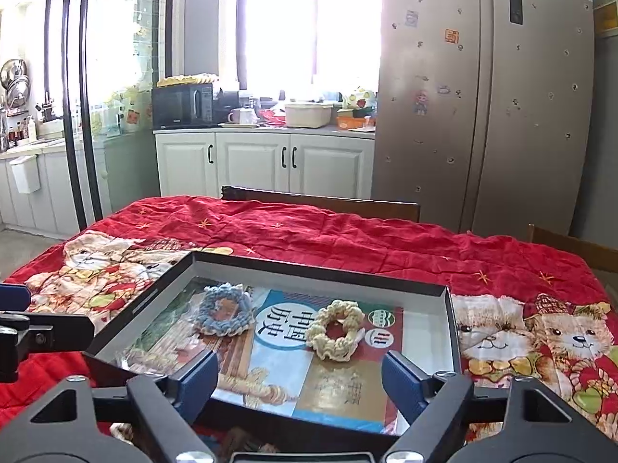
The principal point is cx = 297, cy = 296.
How is the tall steel refrigerator positioned relative to the camera? Give its x, y, z in centimeters, where the axes are x forward, y right, z down.
=> 104.2, 71.8, -82.5
